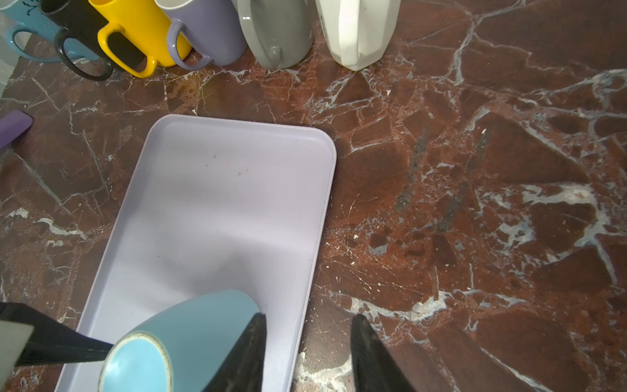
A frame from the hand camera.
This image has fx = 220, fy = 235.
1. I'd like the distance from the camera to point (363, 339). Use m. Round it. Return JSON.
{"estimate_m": 0.08}
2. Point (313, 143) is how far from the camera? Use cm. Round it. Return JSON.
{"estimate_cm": 26}
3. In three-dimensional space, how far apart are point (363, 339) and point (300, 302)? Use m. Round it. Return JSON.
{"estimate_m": 0.16}
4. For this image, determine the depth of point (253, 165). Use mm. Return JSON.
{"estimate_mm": 271}
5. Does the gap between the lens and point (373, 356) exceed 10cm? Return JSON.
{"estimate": false}
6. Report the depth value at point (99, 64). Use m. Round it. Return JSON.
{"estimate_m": 0.40}
